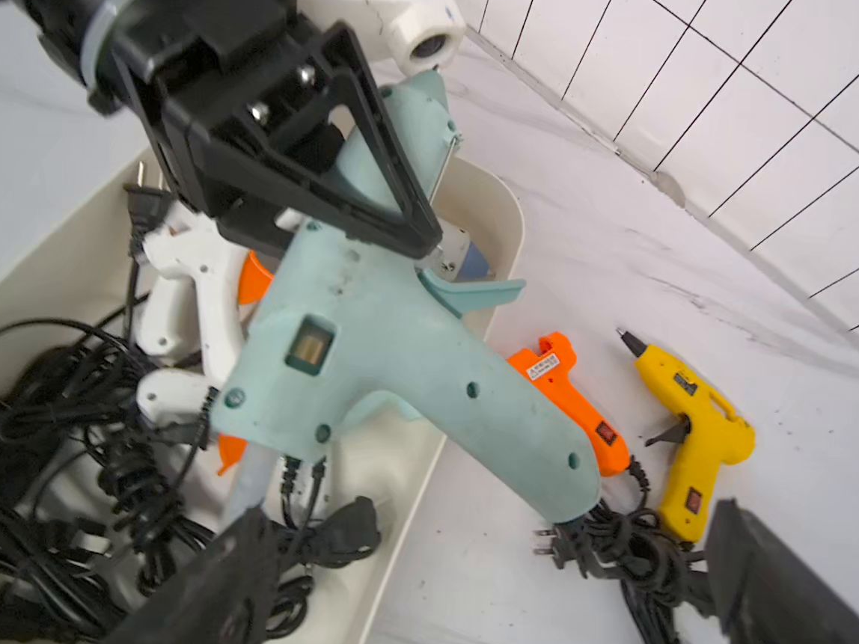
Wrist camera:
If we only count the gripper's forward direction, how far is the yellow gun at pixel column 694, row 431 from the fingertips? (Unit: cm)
about 23.7 cm

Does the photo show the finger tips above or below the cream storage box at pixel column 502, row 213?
below

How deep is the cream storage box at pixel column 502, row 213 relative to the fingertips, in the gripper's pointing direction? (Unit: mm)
about 316 mm

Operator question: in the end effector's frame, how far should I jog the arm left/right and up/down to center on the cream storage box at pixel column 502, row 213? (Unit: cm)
left 0.2 cm; down 7.0 cm

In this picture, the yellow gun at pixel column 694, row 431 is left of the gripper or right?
right

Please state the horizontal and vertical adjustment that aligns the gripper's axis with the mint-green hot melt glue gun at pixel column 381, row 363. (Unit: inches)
left 1.8 in; down 1.2 in

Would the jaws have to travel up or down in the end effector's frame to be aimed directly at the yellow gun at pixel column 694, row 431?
down

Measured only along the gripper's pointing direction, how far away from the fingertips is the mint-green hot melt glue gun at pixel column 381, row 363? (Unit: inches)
about 3.4 in

